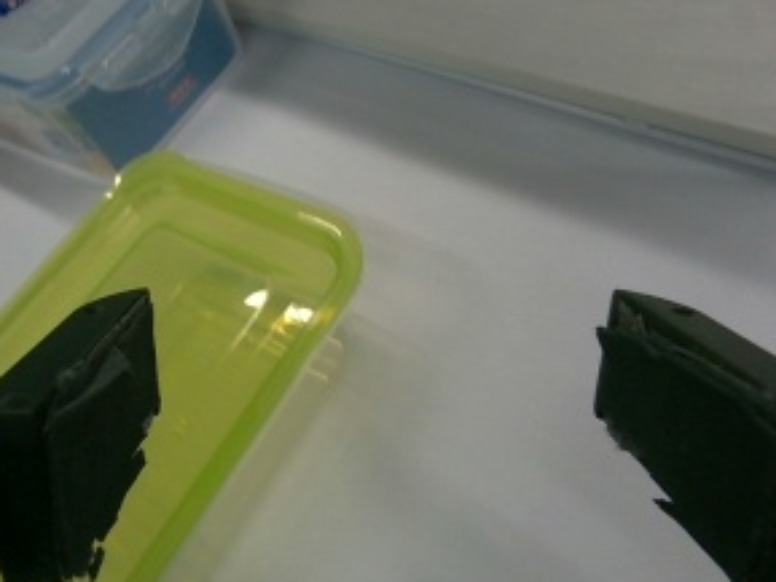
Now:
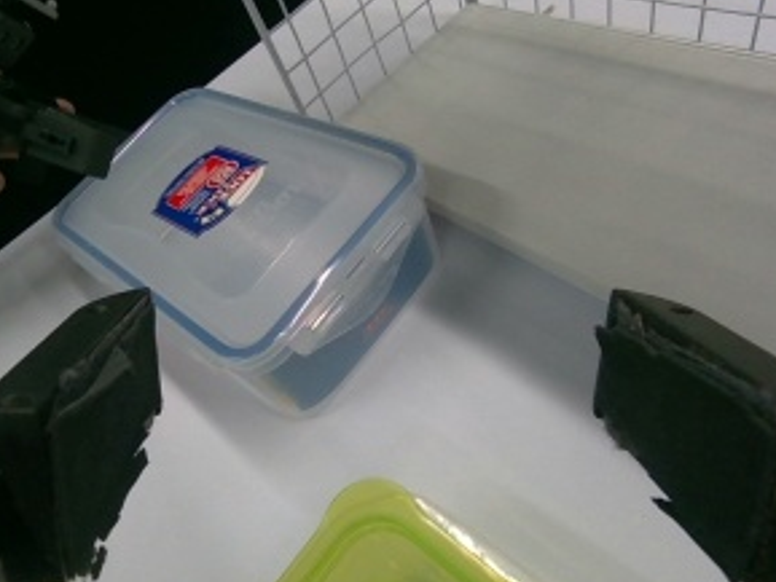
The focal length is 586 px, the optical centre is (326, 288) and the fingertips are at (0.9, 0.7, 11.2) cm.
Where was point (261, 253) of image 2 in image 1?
[60, 16]
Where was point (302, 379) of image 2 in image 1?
[107, 130]
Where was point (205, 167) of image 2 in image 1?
out of view
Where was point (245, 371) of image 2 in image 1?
[43, 103]
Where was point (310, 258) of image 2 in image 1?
[103, 10]
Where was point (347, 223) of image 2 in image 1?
out of view
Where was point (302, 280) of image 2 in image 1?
[96, 25]
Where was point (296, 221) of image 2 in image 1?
out of view
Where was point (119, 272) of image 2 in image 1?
out of view
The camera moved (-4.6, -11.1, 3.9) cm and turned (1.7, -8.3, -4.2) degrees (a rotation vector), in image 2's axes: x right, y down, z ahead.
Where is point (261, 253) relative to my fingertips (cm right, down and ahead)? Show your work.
Same point in image 1: (60, 16)
Lens distortion: small
With the camera's turn undone = (60, 16) rotated by (-1.7, 8.3, 4.2) degrees = (178, 35)
Shift in y = 35 - 253 = -218 px
Pixels from centre = 35 - 288 = -253 px
Depth = (focal length × move down - pixels from centre × move ahead) / shift = (586 × (-11.1) - (-253) × 3.9) / (-218) = (-6504.6 - (-986.7)) / (-218) = -5517.9 / (-218) = 25.3 cm
Right of the camera = (x - centre x) × depth / focal length = (261 - 326) × 25.3 / 586 = -2.8 cm
Down from the camera = (y - centre y) × depth / focal length = (253 - 288) × 25.3 / 586 = -1.5 cm
From the fingertips = (right, down, depth) - fingertips = (-2.8, -1.5, 25.3) - (0.9, 0.7, 11.2) = (-3.7, -2.2, 14.1) cm
Would the fingertips close on that exact spot? no
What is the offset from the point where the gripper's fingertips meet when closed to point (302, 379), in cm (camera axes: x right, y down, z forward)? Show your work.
Same point in image 1: (107, 130)
Lens distortion: small
With the camera's turn undone = (107, 130) rotated by (-1.7, 8.3, 4.2) degrees = (211, 143)
Shift in y = 143 - 379 = -236 px
Pixels from centre = 143 - 288 = -145 px
Depth = (focal length × move down - pixels from centre × move ahead) / shift = (586 × (-11.1) - (-145) × 3.9) / (-236) = (-6504.6 - (-565.5)) / (-236) = -5939.1 / (-236) = 25.2 cm
Right of the camera = (x - centre x) × depth / focal length = (302 - 326) × 25.2 / 586 = -1.0 cm
Down from the camera = (y - centre y) × depth / focal length = (379 - 288) × 25.2 / 586 = 3.9 cm
From the fingertips = (right, down, depth) - fingertips = (-1.0, 3.9, 25.2) - (0.9, 0.7, 11.2) = (-1.9, 3.2, 14.0) cm
Would the fingertips close on that exact spot? no
